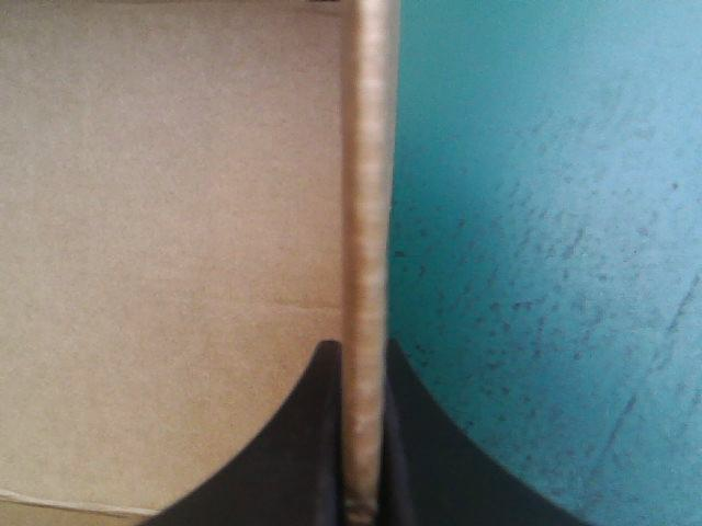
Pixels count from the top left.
* **camera-nearest of the spot at (264, 502) and the spot at (558, 172):** The spot at (264, 502).
* **farther from camera (the spot at (658, 437) vs the spot at (409, 119)):** The spot at (409, 119).
* **the spot at (467, 494) camera range:** 2.6 in.
* **range to the spot at (454, 84):** 11.0 in.
* **the spot at (472, 324) z-depth:** 10.0 in.
* **distance from the spot at (454, 84) to the spot at (409, 119):** 1.1 in.
* **distance from the spot at (558, 172) to the spot at (264, 502):** 8.8 in.
